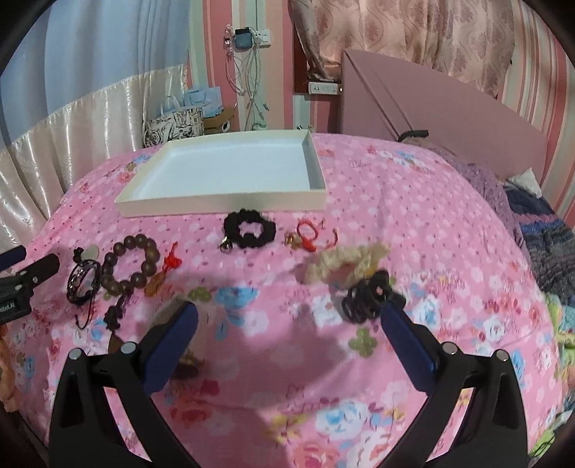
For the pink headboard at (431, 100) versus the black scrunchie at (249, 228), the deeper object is the pink headboard.
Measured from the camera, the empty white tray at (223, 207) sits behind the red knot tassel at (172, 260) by 5.7 cm.
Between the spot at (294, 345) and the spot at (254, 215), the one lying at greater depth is the spot at (254, 215).
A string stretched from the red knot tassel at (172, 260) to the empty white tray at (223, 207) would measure 9.9 cm.
